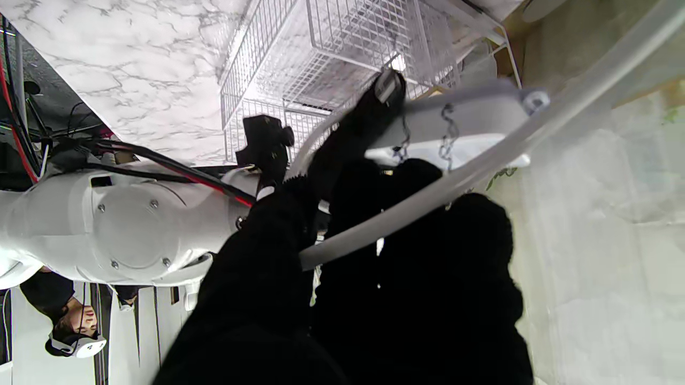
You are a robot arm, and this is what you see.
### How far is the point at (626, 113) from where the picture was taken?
505 millimeters.

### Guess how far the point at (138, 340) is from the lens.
3286 millimeters.

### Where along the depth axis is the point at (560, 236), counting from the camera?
604 millimeters.

